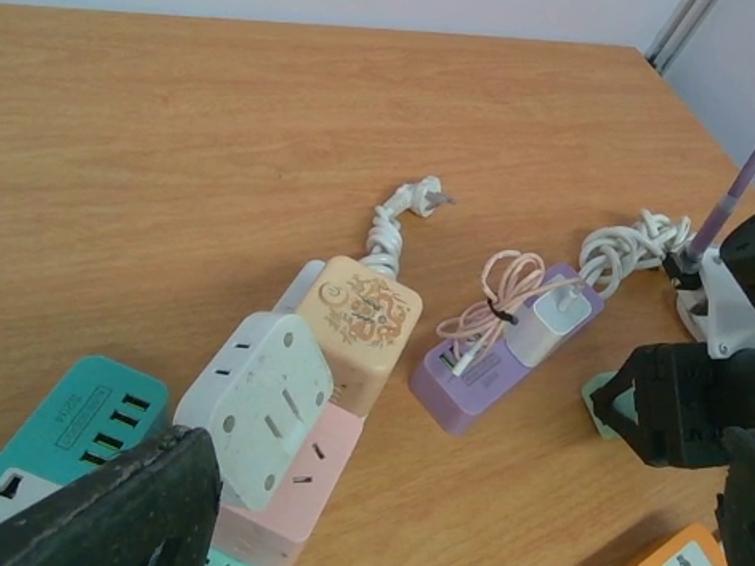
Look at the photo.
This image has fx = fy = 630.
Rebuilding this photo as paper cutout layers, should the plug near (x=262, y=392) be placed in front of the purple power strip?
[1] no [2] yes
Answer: 2
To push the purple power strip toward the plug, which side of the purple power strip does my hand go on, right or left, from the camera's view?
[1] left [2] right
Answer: 2
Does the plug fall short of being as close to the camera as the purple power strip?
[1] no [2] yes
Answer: 1
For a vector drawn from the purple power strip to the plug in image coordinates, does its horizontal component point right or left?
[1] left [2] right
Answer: 1
